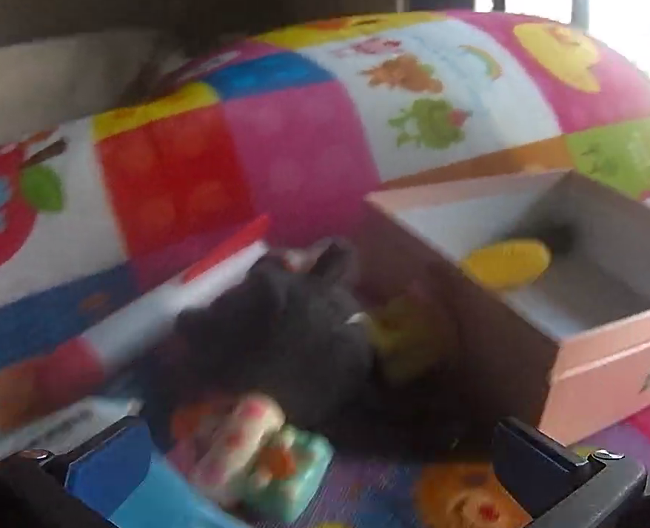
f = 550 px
[INFO] depth offset the spot at (x=443, y=261) relative to the spot at (x=249, y=306): 48 millimeters
[INFO] line length the spot at (x=571, y=40) to the spot at (x=287, y=204): 403 millimeters
[INFO] more distant: the spot at (x=287, y=204) or the spot at (x=630, y=511): the spot at (x=287, y=204)
